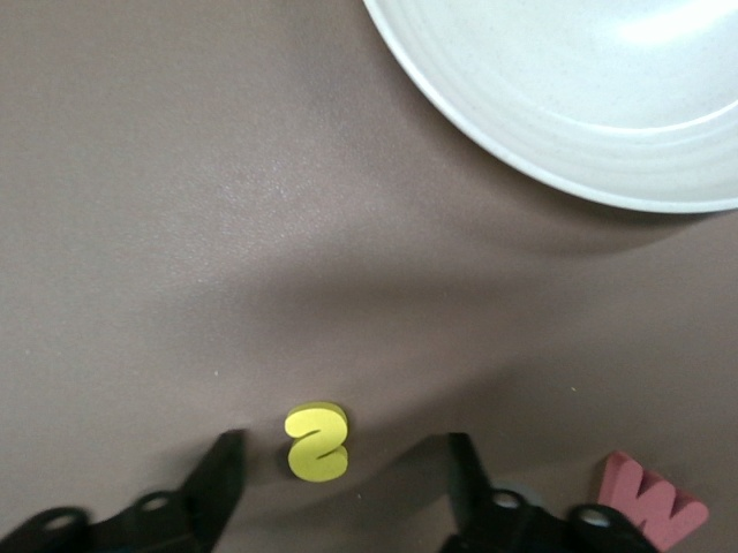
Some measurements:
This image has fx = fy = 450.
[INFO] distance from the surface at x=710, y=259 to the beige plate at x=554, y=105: 0.077 metres.
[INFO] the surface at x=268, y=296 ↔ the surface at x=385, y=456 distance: 0.067 metres.
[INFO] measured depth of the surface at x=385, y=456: 0.152 metres.
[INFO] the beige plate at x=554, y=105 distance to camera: 0.140 metres.
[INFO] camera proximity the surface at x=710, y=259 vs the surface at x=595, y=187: The surface at x=595, y=187.
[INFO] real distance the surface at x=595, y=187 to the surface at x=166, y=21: 0.141 metres.
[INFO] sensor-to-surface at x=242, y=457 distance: 0.150 metres.
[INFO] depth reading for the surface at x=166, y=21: 0.141 metres.
